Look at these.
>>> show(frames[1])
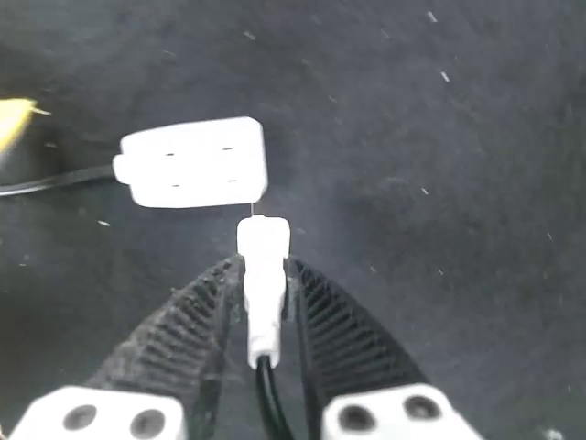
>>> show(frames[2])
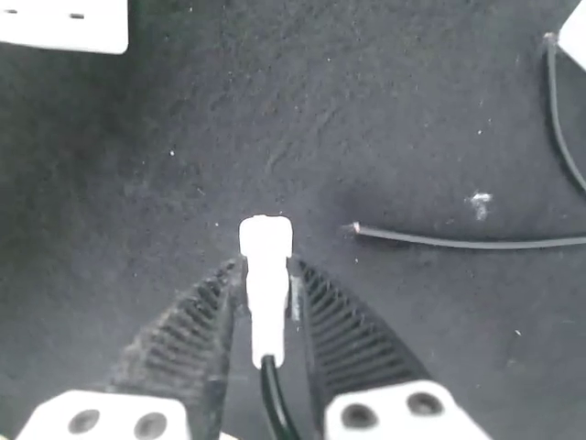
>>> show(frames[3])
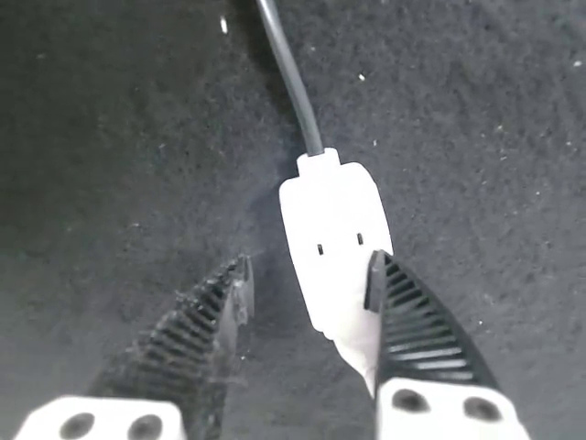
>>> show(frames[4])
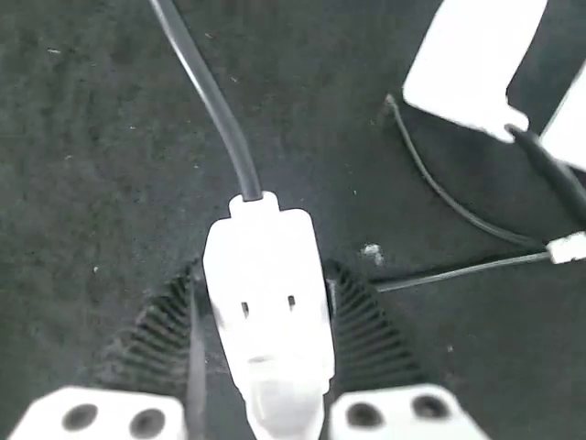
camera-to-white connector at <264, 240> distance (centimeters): 11
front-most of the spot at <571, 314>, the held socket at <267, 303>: held socket at <267, 303>
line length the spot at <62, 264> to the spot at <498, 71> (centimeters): 20
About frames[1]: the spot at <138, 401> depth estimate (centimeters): 8
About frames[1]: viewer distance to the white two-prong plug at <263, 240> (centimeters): 13
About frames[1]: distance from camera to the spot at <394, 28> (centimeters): 15
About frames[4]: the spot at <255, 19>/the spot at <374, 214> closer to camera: spot at <255, 19>
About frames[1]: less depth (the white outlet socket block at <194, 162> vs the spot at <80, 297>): white outlet socket block at <194, 162>
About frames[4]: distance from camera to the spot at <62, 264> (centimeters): 19
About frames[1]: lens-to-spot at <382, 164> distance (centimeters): 17
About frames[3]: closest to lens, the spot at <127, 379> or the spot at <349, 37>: spot at <127, 379>
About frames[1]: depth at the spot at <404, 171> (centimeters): 17
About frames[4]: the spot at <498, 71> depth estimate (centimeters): 15
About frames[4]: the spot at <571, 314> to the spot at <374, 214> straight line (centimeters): 11
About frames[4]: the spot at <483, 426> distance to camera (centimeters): 22
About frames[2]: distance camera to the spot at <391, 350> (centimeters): 9
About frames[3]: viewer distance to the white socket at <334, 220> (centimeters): 12
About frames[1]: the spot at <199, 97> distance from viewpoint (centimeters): 16
